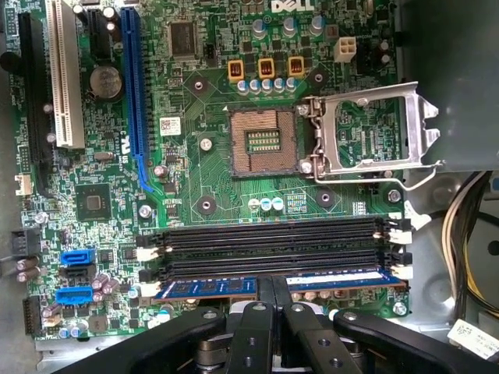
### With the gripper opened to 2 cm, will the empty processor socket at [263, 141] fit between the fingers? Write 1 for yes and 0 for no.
0

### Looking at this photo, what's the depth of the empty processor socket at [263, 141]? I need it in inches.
7.6 in

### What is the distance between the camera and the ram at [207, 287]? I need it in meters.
0.177 m

